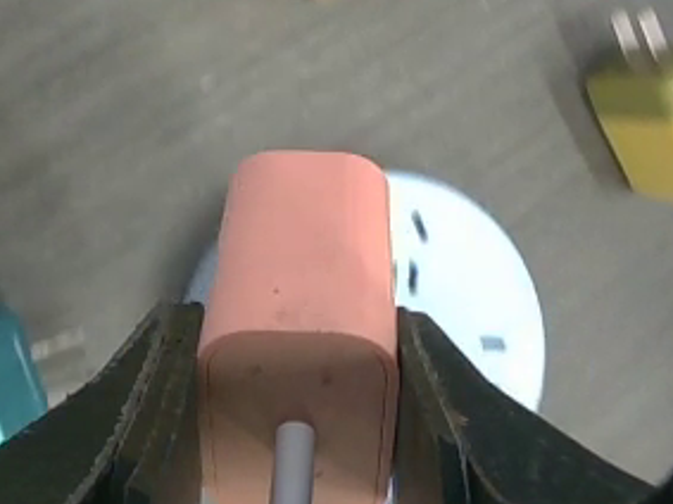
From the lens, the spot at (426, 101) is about 28 cm away.
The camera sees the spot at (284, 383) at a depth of 12 cm.
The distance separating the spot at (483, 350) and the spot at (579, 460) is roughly 18 cm.
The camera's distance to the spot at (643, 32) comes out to 31 cm.
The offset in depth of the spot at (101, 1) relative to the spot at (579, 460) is 16 cm.
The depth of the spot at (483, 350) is 26 cm.
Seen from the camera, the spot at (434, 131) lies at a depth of 29 cm.
